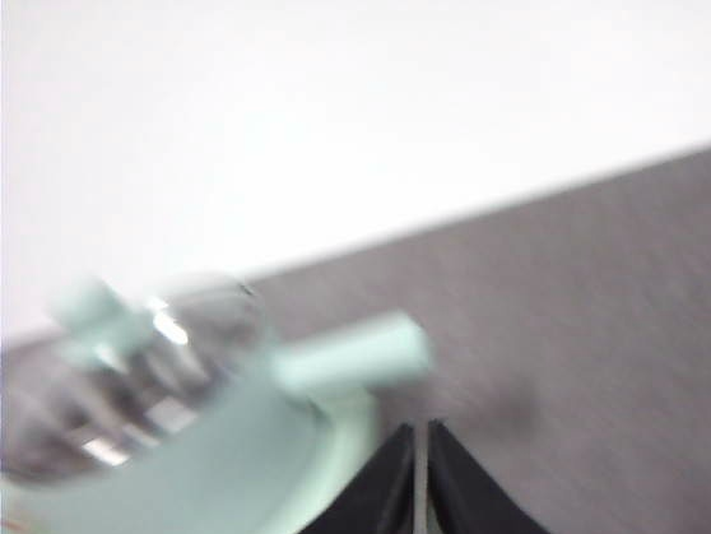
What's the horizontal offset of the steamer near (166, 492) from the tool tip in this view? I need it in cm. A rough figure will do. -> I need to move sideways to line up with the steamer near (166, 492), and the move is 12 cm to the left.
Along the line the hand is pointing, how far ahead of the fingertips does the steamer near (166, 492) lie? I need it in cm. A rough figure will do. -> In the gripper's forward direction, the gap from the tips to the steamer near (166, 492) measures 12 cm.
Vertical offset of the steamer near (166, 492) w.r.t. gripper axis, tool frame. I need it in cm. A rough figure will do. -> Seen from the wrist camera, the steamer near (166, 492) sits off the gripper axis vertically, at 11 cm down.
